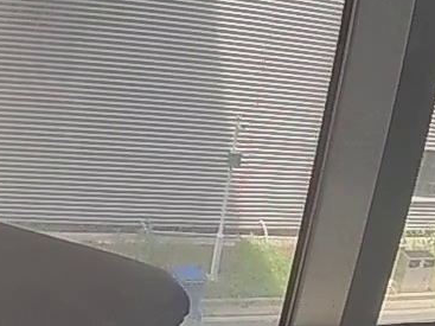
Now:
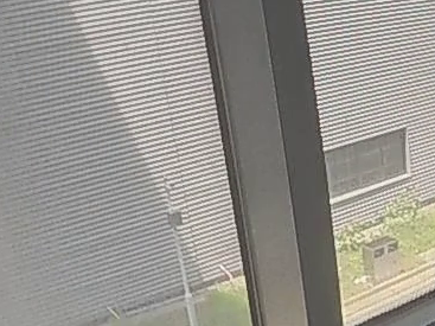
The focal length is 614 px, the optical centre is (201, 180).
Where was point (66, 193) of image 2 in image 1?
[147, 99]
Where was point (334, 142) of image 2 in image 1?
[418, 143]
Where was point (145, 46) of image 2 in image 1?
out of view
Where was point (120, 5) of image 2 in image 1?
out of view
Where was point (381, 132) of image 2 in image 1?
out of view
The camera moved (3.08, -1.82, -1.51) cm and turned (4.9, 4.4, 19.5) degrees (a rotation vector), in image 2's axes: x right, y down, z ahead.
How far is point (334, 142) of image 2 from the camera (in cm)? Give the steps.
Same point in image 1: (418, 143)
Lens distortion: too large to triangulate
Depth by eye: about 104.6 cm
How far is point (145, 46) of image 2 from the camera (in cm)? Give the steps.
Same point in image 1: out of view, so can't triangulate
Depth by eye: about 88.6 cm
